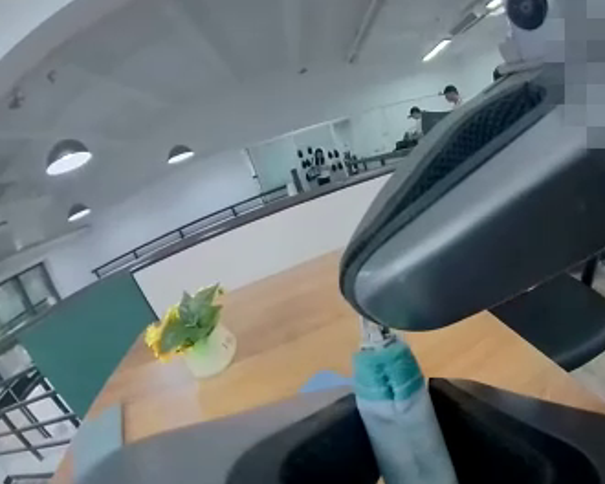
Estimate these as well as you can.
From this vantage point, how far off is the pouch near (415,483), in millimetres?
about 60 mm
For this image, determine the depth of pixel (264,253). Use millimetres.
about 992 mm
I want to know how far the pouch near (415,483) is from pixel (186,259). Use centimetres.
about 103.2 cm
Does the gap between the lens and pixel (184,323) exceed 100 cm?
no
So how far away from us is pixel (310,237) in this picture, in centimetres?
about 97.8 cm
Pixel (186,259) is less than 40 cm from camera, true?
no
